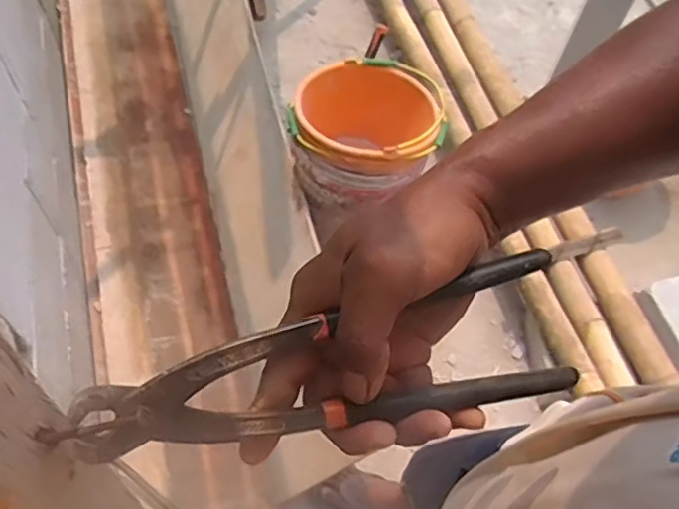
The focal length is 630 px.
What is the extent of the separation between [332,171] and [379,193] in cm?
12.1

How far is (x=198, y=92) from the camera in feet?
6.660

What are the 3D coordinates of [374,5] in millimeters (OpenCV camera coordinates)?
(129, -913, 2318)

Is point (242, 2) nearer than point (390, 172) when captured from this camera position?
No

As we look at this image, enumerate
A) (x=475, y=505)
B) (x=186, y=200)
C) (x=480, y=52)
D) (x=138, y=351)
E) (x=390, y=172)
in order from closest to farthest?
(x=475, y=505) < (x=390, y=172) < (x=138, y=351) < (x=186, y=200) < (x=480, y=52)

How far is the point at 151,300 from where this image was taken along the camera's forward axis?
5.307 ft

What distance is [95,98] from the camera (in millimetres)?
2002

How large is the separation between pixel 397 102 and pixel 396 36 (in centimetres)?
62.0

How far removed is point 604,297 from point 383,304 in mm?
1422

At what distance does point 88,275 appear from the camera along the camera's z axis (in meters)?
1.631

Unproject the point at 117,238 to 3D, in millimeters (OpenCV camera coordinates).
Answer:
(-594, -43, 1696)

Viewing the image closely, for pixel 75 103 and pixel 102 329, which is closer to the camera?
pixel 102 329

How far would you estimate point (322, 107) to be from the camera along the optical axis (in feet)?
5.265

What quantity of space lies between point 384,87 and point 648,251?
2.826ft

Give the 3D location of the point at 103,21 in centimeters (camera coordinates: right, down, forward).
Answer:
(-82.6, -81.7, 221.8)

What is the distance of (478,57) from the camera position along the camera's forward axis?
2045mm

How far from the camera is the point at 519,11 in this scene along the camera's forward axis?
235.6 centimetres

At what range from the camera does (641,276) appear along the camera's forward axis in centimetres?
168.5

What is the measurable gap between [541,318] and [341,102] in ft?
2.348

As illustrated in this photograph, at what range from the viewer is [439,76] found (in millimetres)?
1947

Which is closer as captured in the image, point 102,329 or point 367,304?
point 367,304

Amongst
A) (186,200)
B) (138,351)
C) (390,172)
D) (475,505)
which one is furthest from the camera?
(186,200)

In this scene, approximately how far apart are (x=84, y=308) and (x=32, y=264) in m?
0.395
